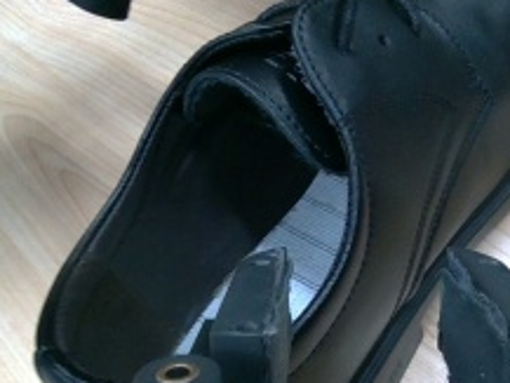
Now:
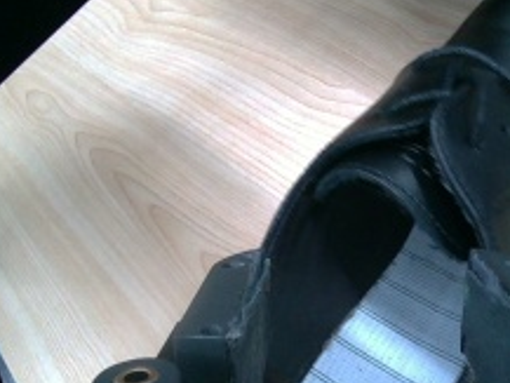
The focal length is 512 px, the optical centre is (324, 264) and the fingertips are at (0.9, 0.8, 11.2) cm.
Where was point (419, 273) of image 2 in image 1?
[320, 219]
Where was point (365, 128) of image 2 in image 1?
[232, 32]
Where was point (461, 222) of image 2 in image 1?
[325, 125]
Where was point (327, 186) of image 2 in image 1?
[193, 98]
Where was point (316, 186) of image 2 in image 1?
[182, 101]
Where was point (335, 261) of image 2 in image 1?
[225, 201]
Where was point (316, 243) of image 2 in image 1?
[199, 176]
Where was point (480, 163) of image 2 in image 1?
[349, 67]
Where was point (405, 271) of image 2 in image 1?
[305, 217]
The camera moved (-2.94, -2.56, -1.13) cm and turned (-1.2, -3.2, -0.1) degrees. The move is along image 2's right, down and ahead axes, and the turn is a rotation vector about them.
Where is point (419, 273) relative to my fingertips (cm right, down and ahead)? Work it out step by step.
Match in image 1: (320, 219)
Lens distortion: small
Without the rotation = (320, 219) rotated by (1.2, 3.2, 0.1) degrees = (349, 208)
Disparity in x = 349 - 419 = -70 px
Pixels from centre = 349 - 324 = 25 px
Depth = (focal length × move right - pixels from centre × move ahead) / disparity = (512 × (-2.94) - 25 × (-1.13)) / (-70) = (-1505.28 - (-28.25)) / (-70) = -1477.03 / (-70) = 21.1 cm
Right of the camera = (x - centre x) × depth / focal length = (419 - 324) × 21.1 / 512 = 3.9 cm
Down from the camera = (y - centre y) × depth / focal length = (273 - 264) × 21.1 / 512 = 0.4 cm
From the fingertips = (right, down, depth) - fingertips = (3.9, 0.4, 21.1) - (0.9, 0.8, 11.2) = (3.0, -0.4, 9.9) cm
Between the fingers? no
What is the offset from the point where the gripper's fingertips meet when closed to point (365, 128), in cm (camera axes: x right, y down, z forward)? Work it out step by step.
Match in image 1: (232, 32)
Lens distortion: small
Without the rotation = (232, 32) rotated by (1.2, 3.2, 0.1) degrees = (261, 21)
Disparity in y = 21 - 128 = -107 px
Pixels from centre = 21 - 264 = -243 px
Depth = (focal length × move down - pixels from centre × move ahead) / disparity = (512 × (-2.56) - (-243) × (-1.13)) / (-107) = (-1310.72 - 274.59) / (-107) = -1585.31 / (-107) = 14.8 cm
Right of the camera = (x - centre x) × depth / focal length = (365 - 324) × 14.8 / 512 = 1.2 cm
Down from the camera = (y - centre y) × depth / focal length = (128 - 264) × 14.8 / 512 = -3.9 cm
From the fingertips = (right, down, depth) - fingertips = (1.2, -3.9, 14.8) - (0.9, 0.8, 11.2) = (0.3, -4.7, 3.6) cm
Between the fingers? no
